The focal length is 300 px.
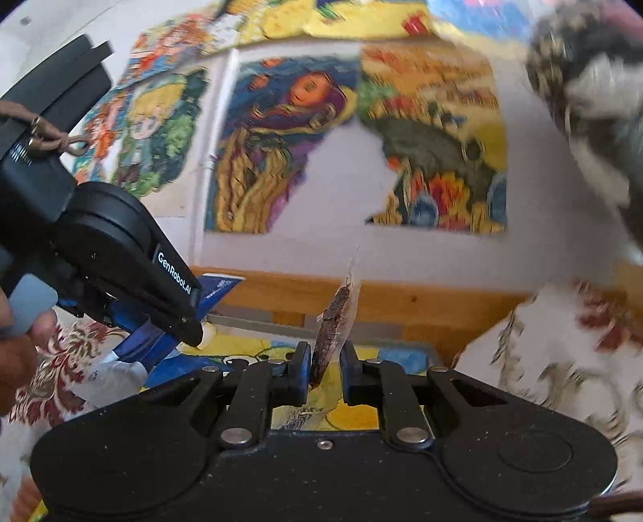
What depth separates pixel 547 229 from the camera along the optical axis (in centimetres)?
41.9

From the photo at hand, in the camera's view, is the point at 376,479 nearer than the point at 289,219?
Yes

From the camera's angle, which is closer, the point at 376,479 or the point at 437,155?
the point at 376,479

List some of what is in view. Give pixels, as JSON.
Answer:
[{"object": "clear packet", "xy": [335, 321]}]

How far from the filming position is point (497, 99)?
1.378ft

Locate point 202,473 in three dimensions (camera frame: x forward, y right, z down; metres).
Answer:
(0.042, -0.022, 0.035)

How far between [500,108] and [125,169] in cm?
81.8

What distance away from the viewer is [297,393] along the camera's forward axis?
9.4 cm

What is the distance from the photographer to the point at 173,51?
534 mm

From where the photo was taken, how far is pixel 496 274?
443 millimetres

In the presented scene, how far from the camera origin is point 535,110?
0.404 meters

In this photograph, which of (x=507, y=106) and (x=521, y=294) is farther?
(x=507, y=106)

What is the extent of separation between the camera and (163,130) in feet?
1.791

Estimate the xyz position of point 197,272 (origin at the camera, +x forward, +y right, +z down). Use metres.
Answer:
(0.462, -0.208, -0.008)

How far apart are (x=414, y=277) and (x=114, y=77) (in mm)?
996

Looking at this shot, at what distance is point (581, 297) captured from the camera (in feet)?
0.799

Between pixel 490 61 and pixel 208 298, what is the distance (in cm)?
64.1

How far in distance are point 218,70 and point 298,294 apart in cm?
52.5
